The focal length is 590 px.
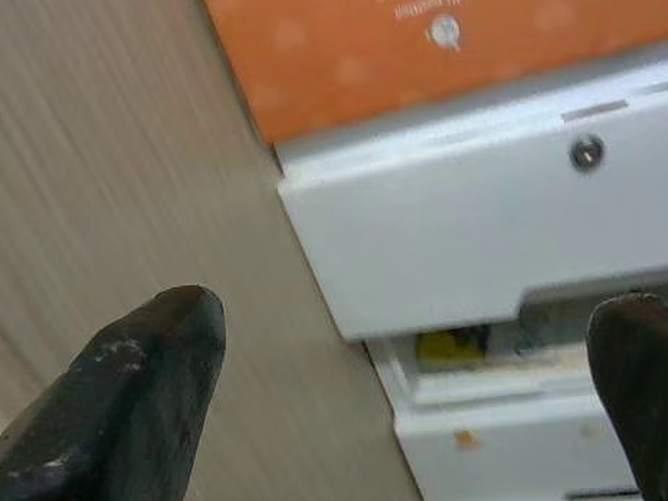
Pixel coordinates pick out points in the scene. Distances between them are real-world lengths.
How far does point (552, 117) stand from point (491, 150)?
3.9cm

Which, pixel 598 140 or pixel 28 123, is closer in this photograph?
pixel 28 123

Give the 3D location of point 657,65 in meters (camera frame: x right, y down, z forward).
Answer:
(0.178, -0.102, 0.317)

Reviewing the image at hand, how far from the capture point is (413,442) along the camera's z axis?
0.509m

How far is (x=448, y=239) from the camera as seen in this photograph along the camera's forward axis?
1.236ft

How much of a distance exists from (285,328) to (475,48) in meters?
0.206

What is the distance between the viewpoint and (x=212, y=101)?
34.9 cm

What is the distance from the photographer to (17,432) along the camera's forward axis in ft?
0.203

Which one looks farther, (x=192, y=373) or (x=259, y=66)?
(x=259, y=66)

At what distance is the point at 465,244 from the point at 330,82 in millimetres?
130

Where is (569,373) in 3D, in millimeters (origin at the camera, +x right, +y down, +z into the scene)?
(195, 102, 472)

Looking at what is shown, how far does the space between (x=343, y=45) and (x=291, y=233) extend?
0.425 feet

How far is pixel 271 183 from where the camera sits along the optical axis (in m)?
0.393

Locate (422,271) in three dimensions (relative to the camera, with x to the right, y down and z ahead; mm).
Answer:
(60, 14, 393)

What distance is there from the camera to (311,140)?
38.0cm

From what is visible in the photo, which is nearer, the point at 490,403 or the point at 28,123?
the point at 28,123

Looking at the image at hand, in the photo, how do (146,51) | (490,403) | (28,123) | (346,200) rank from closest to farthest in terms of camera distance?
(28,123)
(146,51)
(346,200)
(490,403)

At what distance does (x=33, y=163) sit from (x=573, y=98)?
0.276 m

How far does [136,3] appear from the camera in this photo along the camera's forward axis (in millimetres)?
304

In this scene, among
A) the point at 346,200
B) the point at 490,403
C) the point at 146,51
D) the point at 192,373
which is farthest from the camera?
the point at 490,403

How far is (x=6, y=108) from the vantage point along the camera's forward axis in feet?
0.751

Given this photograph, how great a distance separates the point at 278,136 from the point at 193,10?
8.4 centimetres

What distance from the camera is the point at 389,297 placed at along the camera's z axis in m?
0.409
